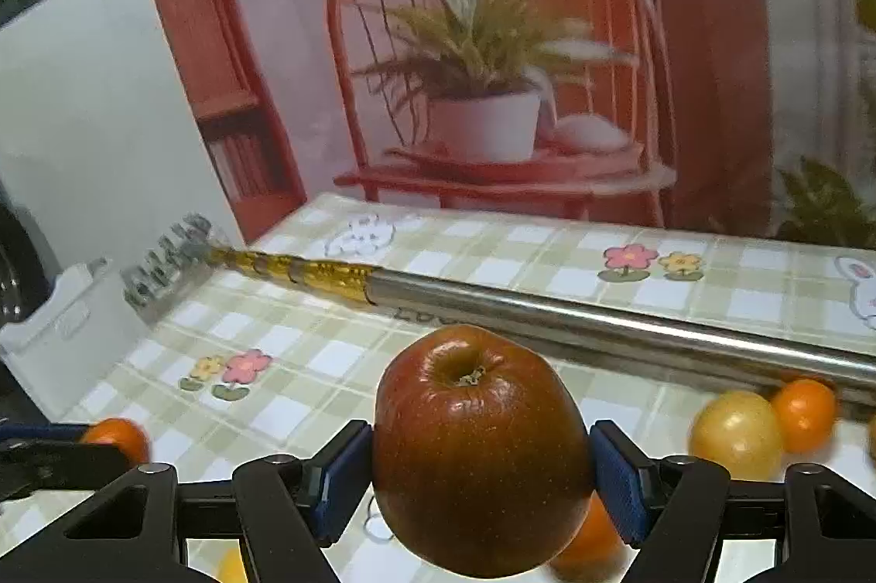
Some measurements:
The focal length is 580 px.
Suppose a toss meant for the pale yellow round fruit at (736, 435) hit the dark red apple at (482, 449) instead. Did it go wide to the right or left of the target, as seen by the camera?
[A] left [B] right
[A]
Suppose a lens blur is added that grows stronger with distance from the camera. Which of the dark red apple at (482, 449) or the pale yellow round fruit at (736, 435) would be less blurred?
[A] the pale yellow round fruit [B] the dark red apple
[B]
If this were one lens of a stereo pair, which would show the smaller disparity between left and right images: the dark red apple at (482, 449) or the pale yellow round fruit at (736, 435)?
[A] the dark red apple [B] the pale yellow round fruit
[B]
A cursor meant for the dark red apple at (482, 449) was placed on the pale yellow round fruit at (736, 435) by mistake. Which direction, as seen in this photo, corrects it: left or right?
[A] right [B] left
[B]
